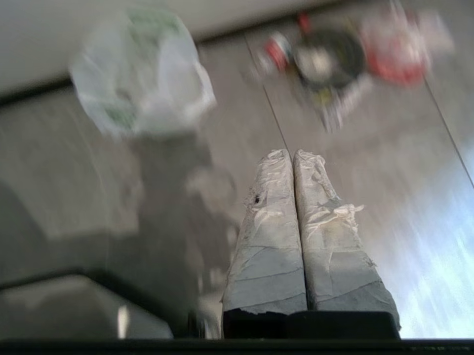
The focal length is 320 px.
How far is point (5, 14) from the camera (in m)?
0.533
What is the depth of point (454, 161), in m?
0.819
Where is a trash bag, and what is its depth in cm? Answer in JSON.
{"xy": [140, 78], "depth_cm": 61.4}
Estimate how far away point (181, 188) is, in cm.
74.8
